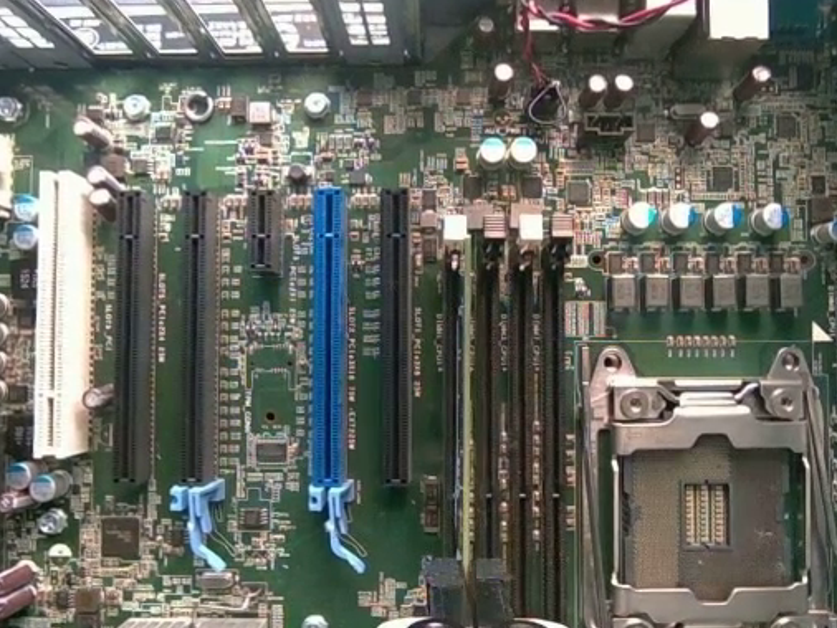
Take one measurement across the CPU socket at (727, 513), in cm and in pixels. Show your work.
True size ≈ 7.3 cm
Endpoints: (582, 512), (816, 515)
Size in the image = √((816 − 582)² + (515 − 512)²) = 234 px
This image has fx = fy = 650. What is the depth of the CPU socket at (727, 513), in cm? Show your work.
Depth = focal length × true size / size in the image = 650 × 7.3 / 234 = 20.3 cm
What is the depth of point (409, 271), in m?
0.203
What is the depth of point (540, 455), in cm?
20.4
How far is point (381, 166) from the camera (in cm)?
21.0
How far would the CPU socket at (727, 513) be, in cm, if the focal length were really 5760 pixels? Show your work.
Depth = focal length × true size / size in the image = 5760 × 7.3 / 234 = 179.7 cm
